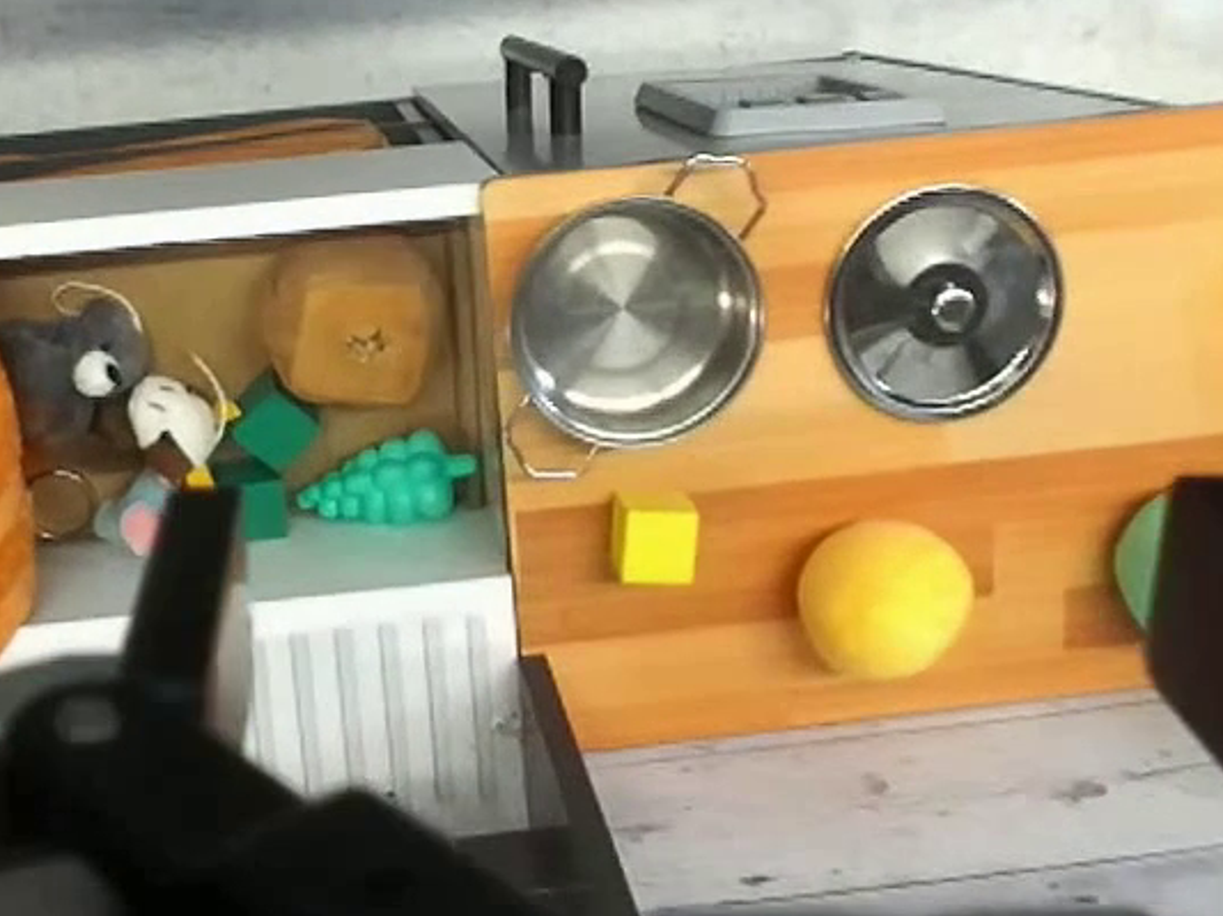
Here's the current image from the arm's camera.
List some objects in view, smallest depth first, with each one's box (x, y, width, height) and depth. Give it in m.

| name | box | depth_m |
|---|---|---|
| yellow round fruit | [799, 519, 174, 161] | 0.659 |
| stainless steel pot | [509, 154, 257, 312] | 0.667 |
| yellow cube | [610, 491, 90, 94] | 0.667 |
| brown wooden block | [259, 236, 184, 170] | 0.706 |
| green cube | [227, 370, 92, 105] | 0.744 |
| green grape toy | [296, 429, 181, 97] | 0.746 |

